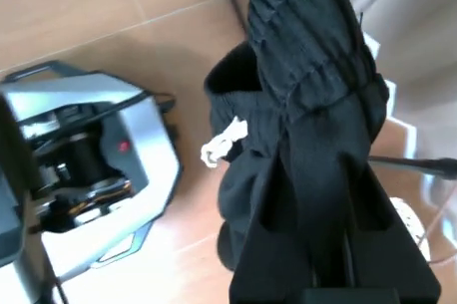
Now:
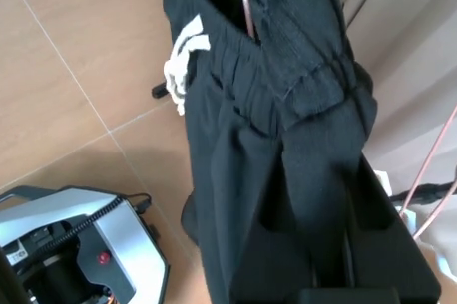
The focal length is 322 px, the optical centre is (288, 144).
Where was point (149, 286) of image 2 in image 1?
[161, 181]
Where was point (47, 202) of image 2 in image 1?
[78, 82]
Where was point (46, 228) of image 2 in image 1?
[76, 107]
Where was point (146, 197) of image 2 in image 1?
[170, 98]
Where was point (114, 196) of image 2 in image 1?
[140, 90]
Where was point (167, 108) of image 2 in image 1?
[207, 7]
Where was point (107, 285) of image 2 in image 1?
[124, 171]
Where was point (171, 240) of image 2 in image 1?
[190, 143]
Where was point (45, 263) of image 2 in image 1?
[73, 138]
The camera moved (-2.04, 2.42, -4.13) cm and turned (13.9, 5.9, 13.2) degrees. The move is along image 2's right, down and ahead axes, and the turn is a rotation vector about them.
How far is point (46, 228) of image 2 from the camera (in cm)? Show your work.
In image 1: (76, 107)
Lens distortion: too large to triangulate
Depth ≈ 89.1 cm
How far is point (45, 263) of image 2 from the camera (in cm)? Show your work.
In image 1: (73, 138)
Lens distortion: too large to triangulate
Depth ≈ 86.5 cm
